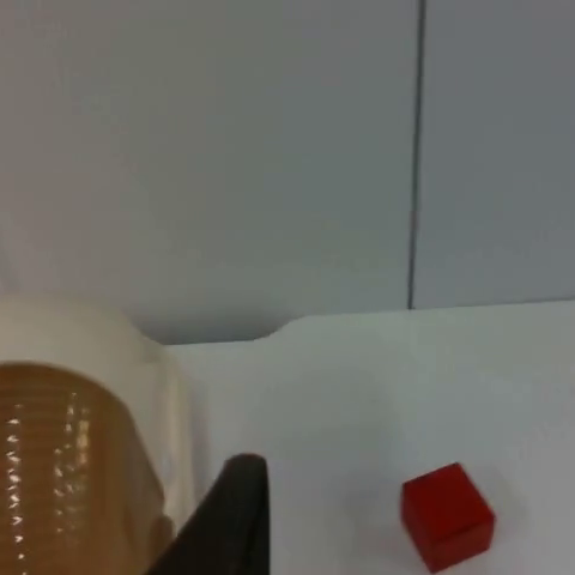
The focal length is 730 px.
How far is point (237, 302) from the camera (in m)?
0.715
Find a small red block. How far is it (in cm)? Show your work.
Pixel: (449, 520)
Edges: (410, 534), (482, 498)
Apparent span = √((482 − 410)² + (534 − 498)²) = 80 px
Actual span ≈ 6.0 cm
Distance = focal length × actual span ÷ apparent span = 730 × 6.0 ÷ 80 = 54.8 cm
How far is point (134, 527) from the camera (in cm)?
40.4
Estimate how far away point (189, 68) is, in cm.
53.0
